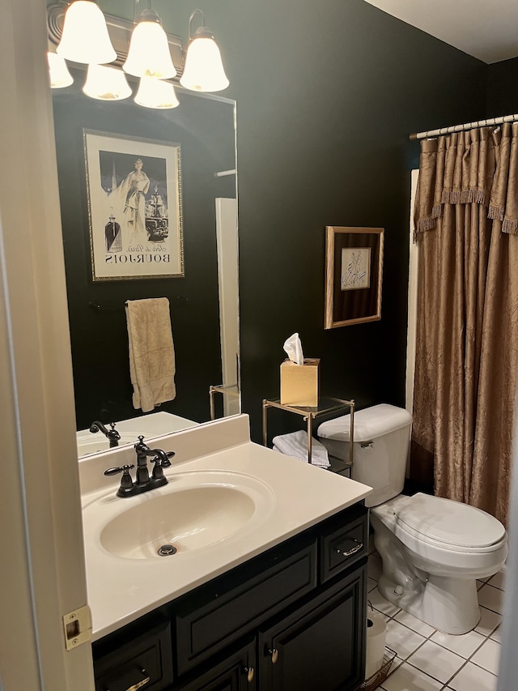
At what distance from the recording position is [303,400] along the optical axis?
1993 mm

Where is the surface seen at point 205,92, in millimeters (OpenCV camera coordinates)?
(-175, -832, 1751)

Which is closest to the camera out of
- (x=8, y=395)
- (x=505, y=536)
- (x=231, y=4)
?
(x=8, y=395)

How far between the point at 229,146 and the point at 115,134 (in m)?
0.44

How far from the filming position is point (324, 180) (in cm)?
222

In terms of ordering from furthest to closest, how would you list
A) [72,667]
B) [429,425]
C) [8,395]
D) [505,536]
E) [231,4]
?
[429,425] > [505,536] > [231,4] > [72,667] > [8,395]

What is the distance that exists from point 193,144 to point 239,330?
2.17 feet

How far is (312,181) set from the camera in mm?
2172

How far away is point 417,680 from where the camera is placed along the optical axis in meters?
1.93

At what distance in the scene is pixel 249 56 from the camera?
74.0 inches

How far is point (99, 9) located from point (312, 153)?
38.3 inches

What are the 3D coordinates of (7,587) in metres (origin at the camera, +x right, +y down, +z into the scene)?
(-0.32, 0.31, 0.67)

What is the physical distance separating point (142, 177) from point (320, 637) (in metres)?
1.46

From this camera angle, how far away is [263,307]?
2064 millimetres

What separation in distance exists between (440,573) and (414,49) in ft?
7.68

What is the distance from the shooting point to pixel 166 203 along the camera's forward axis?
1694 mm

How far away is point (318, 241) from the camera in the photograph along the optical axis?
224 cm

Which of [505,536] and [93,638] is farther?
[505,536]

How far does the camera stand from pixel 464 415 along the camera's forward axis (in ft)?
8.39

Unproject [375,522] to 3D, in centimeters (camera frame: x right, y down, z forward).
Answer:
(53, 80, 240)

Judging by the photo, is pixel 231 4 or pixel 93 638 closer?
pixel 93 638

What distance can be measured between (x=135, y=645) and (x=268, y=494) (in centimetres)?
57

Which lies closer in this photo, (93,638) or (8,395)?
(8,395)
